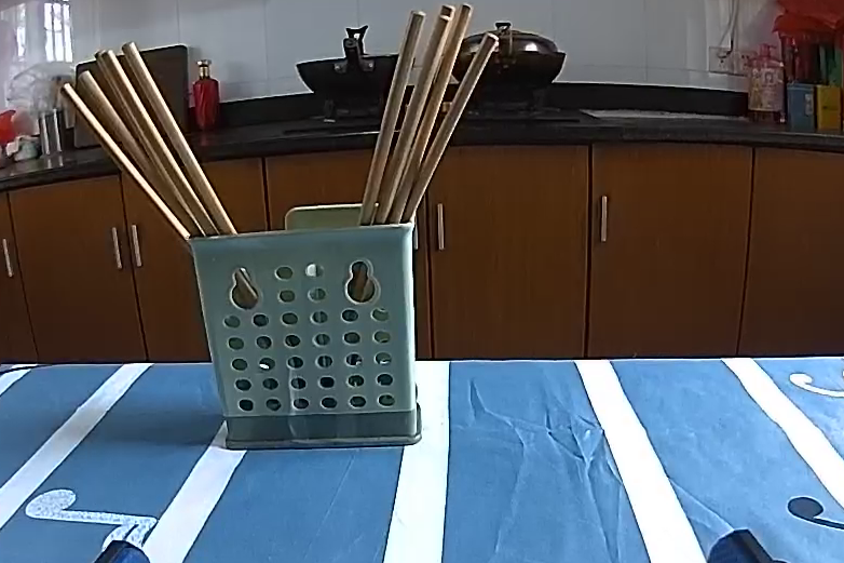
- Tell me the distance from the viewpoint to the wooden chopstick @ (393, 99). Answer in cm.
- around 31.1 cm
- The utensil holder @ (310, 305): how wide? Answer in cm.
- around 12.5 cm
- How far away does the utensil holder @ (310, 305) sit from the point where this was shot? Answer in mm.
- around 382 mm
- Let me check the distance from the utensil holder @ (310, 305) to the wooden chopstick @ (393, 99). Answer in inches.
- around 5.1 in
